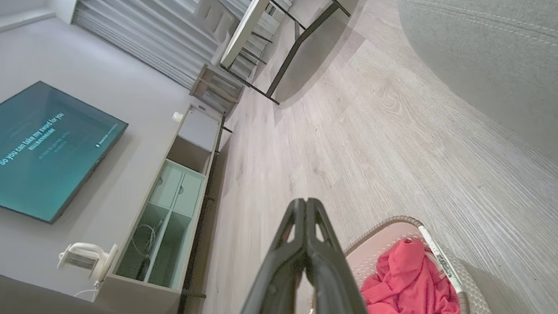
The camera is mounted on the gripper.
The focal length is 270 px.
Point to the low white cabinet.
(166, 207)

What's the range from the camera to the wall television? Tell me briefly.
2.19 m or so.

